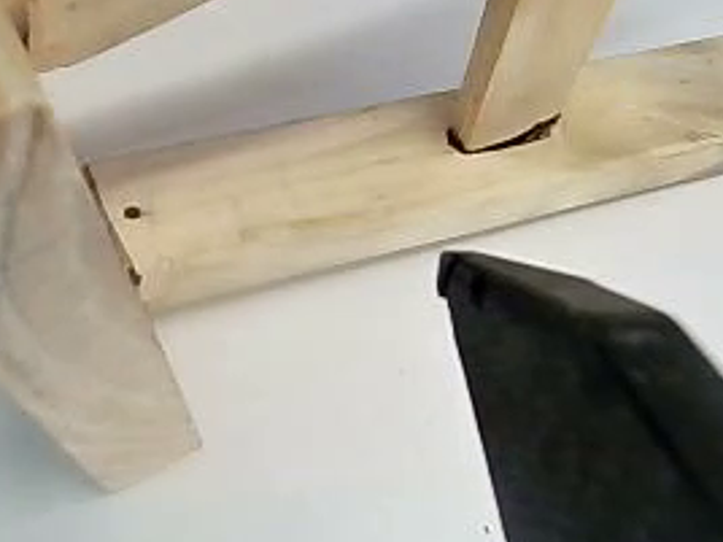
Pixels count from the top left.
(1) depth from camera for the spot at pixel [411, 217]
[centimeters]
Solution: It's roughly 20.4 cm from the lens.
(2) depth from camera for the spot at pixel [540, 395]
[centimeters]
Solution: It's roughly 8.6 cm from the lens.
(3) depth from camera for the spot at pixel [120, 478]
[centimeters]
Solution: It's roughly 16.6 cm from the lens.
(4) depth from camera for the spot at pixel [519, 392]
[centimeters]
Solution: It's roughly 9.1 cm from the lens.
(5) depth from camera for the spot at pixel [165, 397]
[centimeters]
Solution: It's roughly 14.6 cm from the lens.
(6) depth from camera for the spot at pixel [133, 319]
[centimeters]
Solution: It's roughly 11.9 cm from the lens.
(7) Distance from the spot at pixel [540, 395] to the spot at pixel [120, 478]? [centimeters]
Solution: That's roughly 10.8 cm.
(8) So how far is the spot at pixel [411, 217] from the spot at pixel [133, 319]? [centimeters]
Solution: It comes to 9.8 cm.
